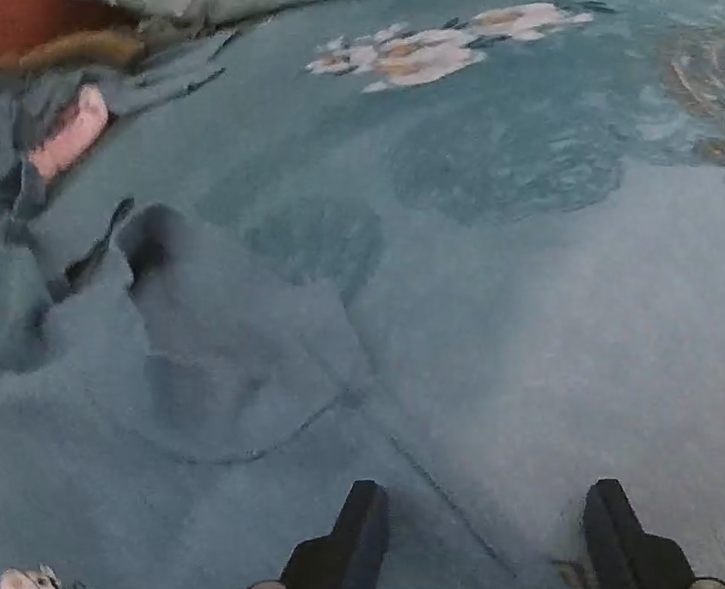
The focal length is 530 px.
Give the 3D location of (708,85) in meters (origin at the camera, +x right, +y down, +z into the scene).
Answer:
(0.164, -0.112, 0.207)

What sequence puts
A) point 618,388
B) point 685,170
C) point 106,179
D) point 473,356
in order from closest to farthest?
1. point 618,388
2. point 473,356
3. point 685,170
4. point 106,179

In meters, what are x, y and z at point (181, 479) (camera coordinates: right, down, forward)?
(-0.063, 0.059, 0.162)

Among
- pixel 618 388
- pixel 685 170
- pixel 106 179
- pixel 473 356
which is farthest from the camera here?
pixel 106 179

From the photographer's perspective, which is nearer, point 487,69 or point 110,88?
point 487,69

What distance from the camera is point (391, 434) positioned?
0.471 ft

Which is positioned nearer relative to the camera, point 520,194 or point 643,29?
point 520,194

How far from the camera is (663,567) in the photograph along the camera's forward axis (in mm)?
70

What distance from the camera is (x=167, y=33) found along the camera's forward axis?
0.65 m

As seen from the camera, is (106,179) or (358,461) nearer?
(358,461)

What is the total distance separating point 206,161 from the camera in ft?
1.13

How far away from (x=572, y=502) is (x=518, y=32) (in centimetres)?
31.4

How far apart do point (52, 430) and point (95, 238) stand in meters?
0.18

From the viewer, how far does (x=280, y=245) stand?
0.23 m

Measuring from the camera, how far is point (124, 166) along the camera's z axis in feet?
1.39

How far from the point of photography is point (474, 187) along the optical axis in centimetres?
20.8

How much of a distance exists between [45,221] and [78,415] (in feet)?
1.04

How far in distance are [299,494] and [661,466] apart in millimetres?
98

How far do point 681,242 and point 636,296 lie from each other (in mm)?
30

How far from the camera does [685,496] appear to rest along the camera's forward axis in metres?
0.10

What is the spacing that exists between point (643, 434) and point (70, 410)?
0.22 meters

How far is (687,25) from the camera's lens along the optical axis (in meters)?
0.26

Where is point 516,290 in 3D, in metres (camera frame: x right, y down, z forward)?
(0.048, -0.002, 0.162)
